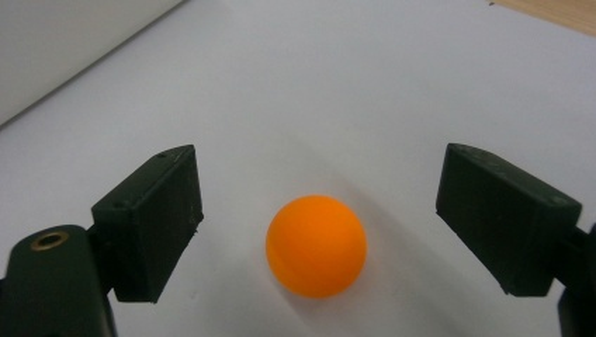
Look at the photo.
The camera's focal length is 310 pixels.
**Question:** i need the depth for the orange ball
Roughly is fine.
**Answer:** Approx. 4in.

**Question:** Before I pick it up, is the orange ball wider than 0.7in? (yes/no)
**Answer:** Yes.

